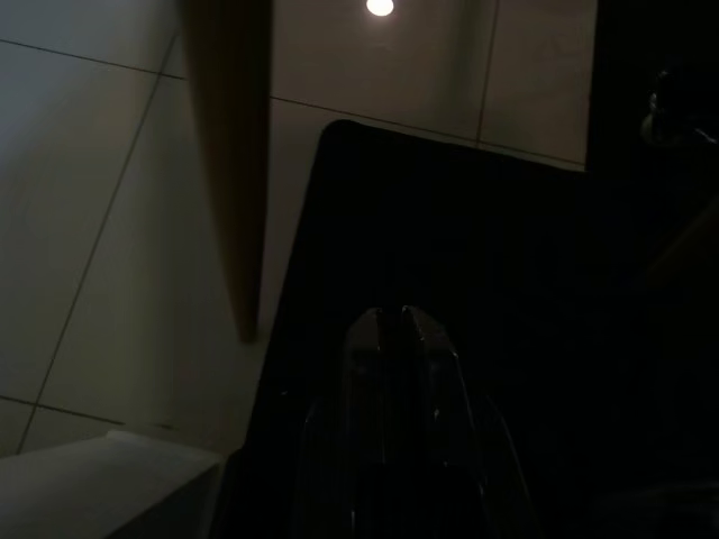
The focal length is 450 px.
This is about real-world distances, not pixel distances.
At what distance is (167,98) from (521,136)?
0.640 meters

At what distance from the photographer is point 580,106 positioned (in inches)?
33.53

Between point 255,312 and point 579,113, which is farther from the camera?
point 579,113

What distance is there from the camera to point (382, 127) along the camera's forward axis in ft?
2.659

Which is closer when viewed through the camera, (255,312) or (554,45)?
(255,312)

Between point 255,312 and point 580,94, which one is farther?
point 580,94

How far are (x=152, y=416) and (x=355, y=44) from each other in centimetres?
72.8

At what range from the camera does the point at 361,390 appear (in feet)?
0.246

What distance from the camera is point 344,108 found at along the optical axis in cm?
81.4

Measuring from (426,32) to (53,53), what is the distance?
68.2 centimetres

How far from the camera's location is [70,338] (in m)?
0.676

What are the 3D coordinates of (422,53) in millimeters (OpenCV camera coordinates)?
(115, -413, 851)

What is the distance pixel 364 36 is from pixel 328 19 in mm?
77

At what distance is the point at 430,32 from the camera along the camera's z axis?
863 mm

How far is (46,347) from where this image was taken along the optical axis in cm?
66.9

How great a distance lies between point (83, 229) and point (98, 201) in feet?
0.170

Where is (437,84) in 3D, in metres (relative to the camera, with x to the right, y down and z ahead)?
(0.141, -0.348, 0.838)

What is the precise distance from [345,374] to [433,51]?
0.900m

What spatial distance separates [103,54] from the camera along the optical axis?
2.630ft

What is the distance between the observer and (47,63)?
789 millimetres

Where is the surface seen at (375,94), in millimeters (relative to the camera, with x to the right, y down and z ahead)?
(25, -323, 824)
